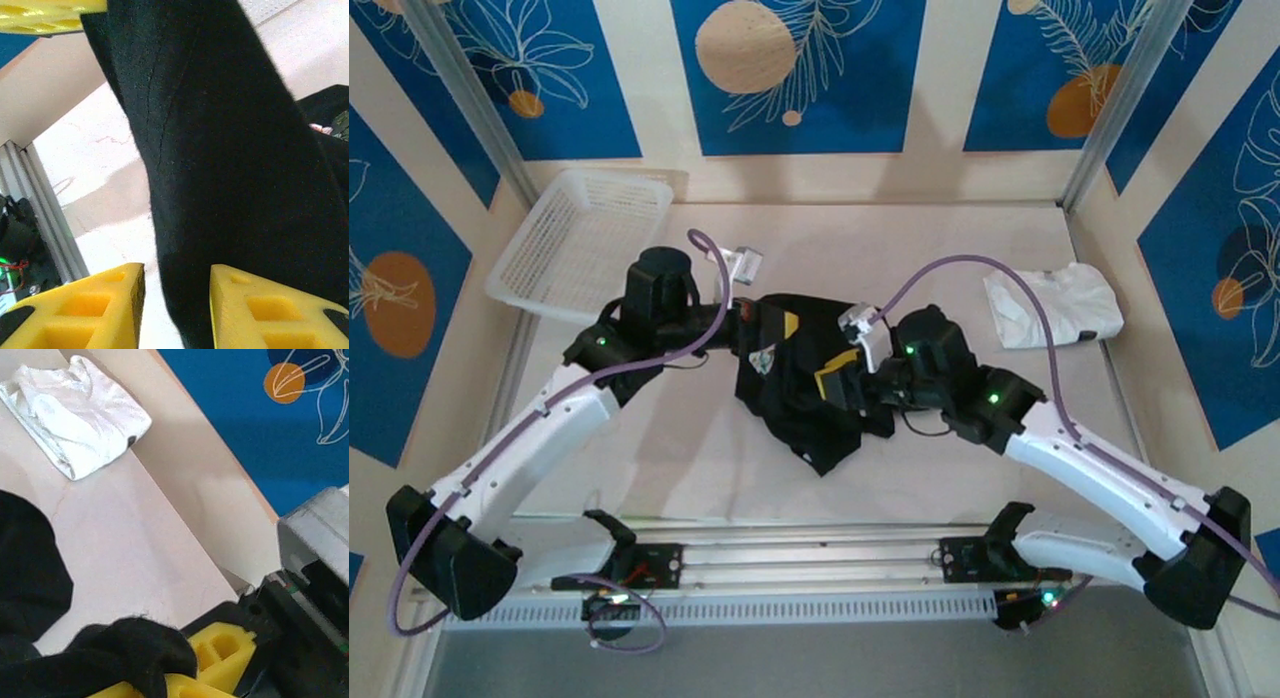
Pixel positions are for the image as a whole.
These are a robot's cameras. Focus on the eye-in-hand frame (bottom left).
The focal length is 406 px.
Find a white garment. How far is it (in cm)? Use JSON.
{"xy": [71, 411], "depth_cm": 54.7}
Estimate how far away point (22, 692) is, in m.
0.104
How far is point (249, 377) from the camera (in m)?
0.640
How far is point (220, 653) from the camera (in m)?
0.177
